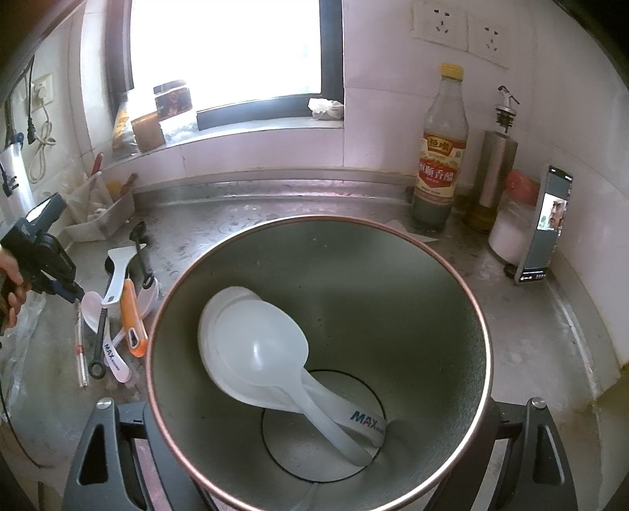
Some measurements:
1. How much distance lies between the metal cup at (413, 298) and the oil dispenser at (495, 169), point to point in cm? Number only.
31.3
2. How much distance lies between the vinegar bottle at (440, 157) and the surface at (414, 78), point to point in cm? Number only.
13.1
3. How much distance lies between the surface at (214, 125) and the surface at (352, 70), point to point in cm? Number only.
30.8
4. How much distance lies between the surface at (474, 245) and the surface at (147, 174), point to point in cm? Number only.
62.0
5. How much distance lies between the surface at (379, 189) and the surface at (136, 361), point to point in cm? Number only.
40.9
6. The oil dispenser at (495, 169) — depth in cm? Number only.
26.0
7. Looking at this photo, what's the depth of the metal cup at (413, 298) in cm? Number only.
10.5
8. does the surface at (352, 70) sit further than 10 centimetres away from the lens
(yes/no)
yes
